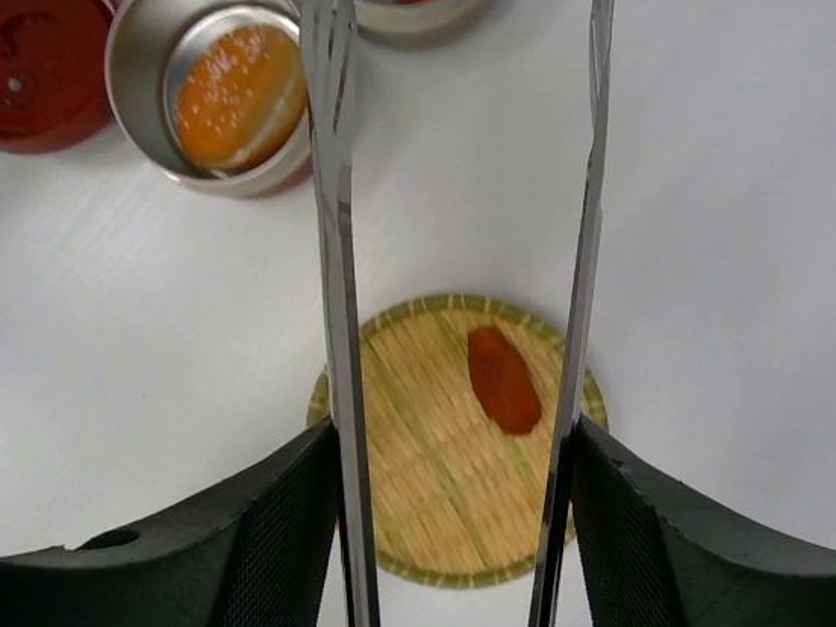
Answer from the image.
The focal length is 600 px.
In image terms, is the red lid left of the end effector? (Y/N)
Y.
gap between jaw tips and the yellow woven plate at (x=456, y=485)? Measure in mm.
224 mm.
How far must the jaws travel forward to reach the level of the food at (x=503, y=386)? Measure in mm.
118 mm.
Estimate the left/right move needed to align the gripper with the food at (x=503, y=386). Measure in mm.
24 mm right.
